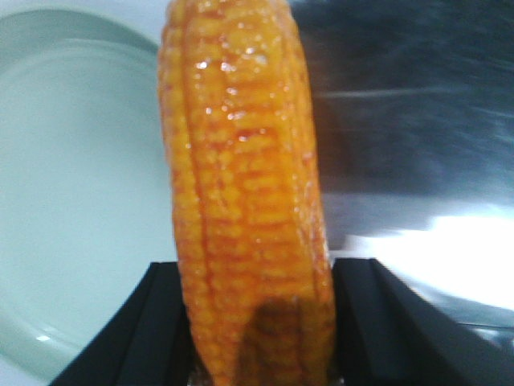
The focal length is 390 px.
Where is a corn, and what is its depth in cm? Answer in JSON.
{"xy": [234, 94], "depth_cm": 8.3}
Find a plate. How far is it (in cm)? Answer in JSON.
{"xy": [84, 193], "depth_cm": 21.8}
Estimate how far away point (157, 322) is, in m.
0.091
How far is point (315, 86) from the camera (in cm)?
15.6
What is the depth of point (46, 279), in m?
0.231
